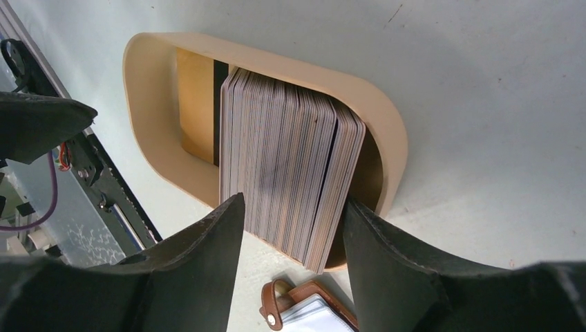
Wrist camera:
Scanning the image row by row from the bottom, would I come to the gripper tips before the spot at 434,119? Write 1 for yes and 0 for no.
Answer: 1
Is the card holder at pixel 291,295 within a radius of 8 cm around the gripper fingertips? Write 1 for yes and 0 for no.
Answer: 0
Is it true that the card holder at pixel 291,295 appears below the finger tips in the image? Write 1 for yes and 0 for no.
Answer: 1
